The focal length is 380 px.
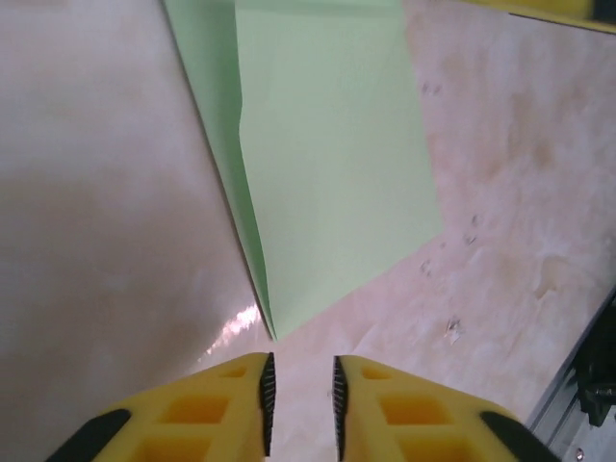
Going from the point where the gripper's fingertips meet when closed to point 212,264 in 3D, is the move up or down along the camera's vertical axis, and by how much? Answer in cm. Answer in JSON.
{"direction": "up", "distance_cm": 2.5}

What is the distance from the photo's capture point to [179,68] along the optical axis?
0.336ft

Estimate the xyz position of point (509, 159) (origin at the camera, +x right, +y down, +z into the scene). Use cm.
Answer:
(11.6, -4.2, 20.9)

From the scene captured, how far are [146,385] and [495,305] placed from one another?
0.603 feet

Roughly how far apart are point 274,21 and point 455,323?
0.156m

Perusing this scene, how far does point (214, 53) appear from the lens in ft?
0.353

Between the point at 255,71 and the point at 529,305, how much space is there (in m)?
0.218

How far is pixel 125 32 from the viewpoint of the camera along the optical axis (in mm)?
94

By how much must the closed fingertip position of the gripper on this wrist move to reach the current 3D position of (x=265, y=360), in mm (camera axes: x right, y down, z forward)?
(-9, -5, -7)

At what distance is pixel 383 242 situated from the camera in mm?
153

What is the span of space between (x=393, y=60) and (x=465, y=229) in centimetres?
8.9

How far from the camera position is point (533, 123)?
0.736ft

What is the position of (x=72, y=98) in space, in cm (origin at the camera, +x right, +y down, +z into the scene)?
(-5.4, -3.2, 8.8)

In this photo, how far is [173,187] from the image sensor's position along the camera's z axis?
10.3 centimetres

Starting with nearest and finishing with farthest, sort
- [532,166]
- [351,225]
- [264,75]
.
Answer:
[264,75], [351,225], [532,166]

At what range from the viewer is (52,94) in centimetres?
8.6

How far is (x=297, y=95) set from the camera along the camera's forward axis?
0.125m

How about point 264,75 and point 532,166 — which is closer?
point 264,75

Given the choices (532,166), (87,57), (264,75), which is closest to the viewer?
(87,57)

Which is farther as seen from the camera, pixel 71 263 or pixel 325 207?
pixel 325 207

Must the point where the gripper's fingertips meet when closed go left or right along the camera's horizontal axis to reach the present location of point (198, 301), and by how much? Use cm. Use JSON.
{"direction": "left", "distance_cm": 3.0}

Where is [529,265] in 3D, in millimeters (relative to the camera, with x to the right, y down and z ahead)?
(140, 19, 231)

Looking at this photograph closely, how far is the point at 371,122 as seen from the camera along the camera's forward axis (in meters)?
0.146

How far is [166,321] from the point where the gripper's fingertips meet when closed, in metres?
0.041

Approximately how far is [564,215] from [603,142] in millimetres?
90

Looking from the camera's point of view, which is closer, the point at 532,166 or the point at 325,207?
the point at 325,207
